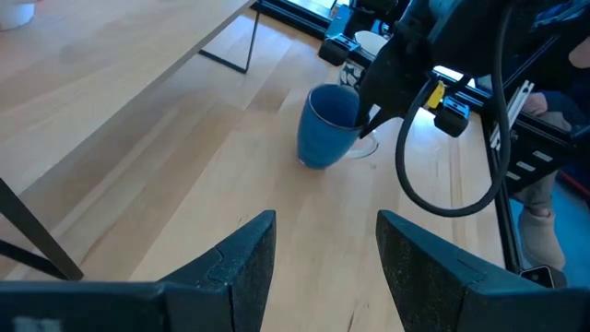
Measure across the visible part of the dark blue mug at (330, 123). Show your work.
Real span ≈ 10.4 cm
Edge pixels: (320, 86), (340, 158)
Apparent span = sqrt((340 - 320)^2 + (158 - 86)^2) = 75 px
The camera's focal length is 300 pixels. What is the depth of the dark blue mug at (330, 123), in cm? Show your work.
Depth = focal length * real span / apparent span = 300 * 10.4 / 75 = 41.6 cm
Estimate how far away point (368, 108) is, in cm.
37.4
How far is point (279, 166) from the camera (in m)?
0.45
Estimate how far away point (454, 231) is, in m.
0.47
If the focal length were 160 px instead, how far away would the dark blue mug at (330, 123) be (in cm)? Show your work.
Depth = focal length * real span / apparent span = 160 * 10.4 / 75 = 22.2 cm
